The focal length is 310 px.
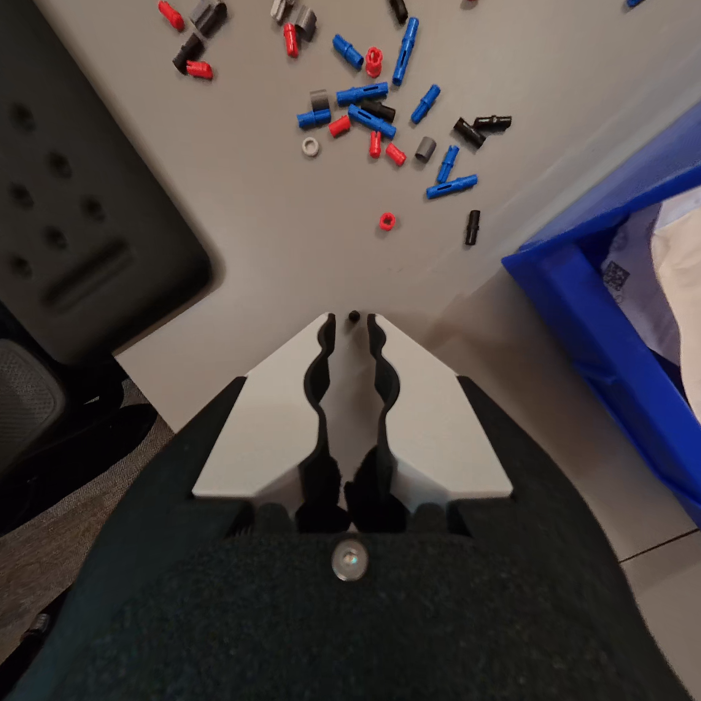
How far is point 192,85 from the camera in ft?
0.478

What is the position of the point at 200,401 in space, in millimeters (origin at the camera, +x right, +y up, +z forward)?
(-88, -29, 182)

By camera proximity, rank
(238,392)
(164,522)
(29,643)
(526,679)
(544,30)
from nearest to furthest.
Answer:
(526,679), (164,522), (238,392), (544,30), (29,643)

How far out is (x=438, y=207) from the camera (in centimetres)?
15.4

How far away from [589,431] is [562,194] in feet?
0.435

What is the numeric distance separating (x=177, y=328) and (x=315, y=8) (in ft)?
0.547

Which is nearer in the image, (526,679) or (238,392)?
(526,679)

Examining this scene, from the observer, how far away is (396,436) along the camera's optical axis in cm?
7.5

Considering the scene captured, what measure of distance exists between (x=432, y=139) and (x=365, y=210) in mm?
44

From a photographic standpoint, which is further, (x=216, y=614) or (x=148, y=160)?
(x=148, y=160)

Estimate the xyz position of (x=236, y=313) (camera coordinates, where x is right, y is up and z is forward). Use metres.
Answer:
(-0.062, 0.020, 0.170)

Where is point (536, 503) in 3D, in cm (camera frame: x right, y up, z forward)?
(3.7, -3.0, 6.1)

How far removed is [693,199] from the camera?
9.2 cm

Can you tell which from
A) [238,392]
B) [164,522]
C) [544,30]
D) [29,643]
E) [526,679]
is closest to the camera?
[526,679]

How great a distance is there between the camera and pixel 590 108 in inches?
5.56

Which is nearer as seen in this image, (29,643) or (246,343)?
(246,343)

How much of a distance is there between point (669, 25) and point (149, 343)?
0.295 m

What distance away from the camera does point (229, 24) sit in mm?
140

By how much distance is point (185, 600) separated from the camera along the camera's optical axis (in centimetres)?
4.6

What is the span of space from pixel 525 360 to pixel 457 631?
15.6cm

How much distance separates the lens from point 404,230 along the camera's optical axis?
157 mm

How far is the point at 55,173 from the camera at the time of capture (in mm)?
138

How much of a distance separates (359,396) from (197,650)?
140mm
